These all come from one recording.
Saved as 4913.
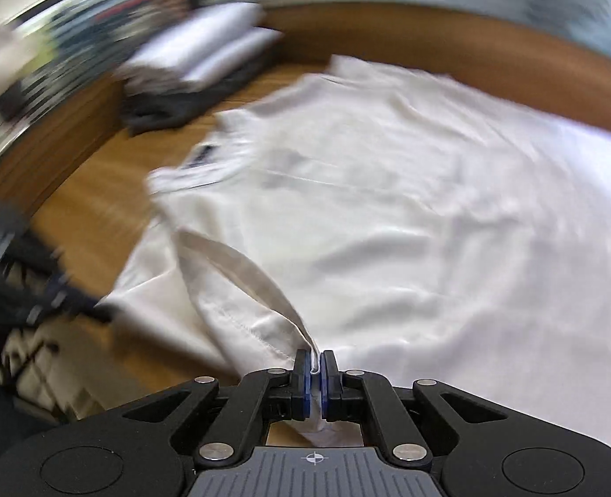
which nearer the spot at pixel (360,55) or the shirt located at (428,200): shirt located at (428,200)
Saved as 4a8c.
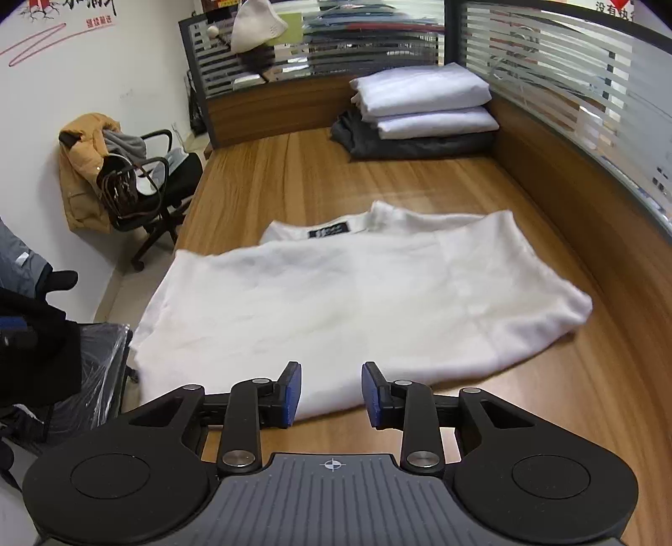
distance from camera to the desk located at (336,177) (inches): 21
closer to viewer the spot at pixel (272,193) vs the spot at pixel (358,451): spot at pixel (358,451)
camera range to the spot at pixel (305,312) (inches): 13
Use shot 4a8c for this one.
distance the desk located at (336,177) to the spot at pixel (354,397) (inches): 16
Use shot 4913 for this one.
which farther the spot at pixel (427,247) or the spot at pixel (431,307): spot at pixel (427,247)
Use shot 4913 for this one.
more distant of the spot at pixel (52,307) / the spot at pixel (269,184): spot at pixel (269,184)
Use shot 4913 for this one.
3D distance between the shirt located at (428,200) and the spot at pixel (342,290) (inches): 5
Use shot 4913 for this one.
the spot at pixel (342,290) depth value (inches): 9
